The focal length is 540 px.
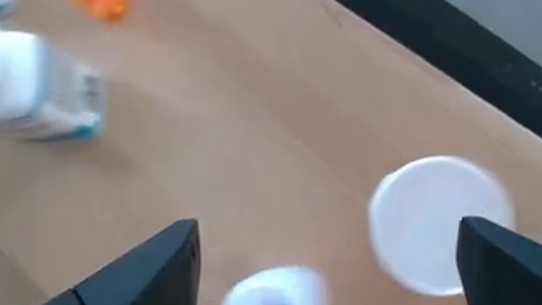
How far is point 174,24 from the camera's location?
0.28m

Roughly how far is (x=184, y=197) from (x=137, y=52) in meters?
0.08

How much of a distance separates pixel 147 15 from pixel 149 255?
0.738 feet

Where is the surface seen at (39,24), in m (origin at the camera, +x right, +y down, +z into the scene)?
(-0.129, -0.071, 0.301)

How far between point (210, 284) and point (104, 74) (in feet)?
0.41

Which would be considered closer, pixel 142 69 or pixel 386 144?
pixel 386 144

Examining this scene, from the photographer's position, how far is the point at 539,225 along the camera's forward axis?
0.23 m

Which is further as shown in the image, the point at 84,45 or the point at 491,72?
the point at 491,72

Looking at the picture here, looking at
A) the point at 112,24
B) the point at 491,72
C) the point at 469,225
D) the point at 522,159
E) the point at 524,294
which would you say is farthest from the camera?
the point at 491,72

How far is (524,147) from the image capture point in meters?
0.24

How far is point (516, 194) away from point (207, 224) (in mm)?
141

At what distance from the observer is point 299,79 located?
0.26 metres

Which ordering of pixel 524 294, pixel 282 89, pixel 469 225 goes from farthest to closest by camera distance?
pixel 282 89
pixel 469 225
pixel 524 294

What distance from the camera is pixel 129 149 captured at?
10.91 inches

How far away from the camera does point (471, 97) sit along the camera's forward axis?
249mm

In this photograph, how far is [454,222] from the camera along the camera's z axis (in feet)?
0.57

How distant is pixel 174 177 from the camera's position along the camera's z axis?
0.27 m

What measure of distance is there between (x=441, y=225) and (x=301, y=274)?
53mm

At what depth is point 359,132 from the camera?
0.827ft

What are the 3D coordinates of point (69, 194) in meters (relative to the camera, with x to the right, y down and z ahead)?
(-0.104, 0.021, 0.280)

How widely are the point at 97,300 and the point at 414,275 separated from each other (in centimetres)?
12.6

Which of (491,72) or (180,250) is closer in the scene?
(180,250)

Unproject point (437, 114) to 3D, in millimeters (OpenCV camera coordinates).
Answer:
(77, -18, 245)
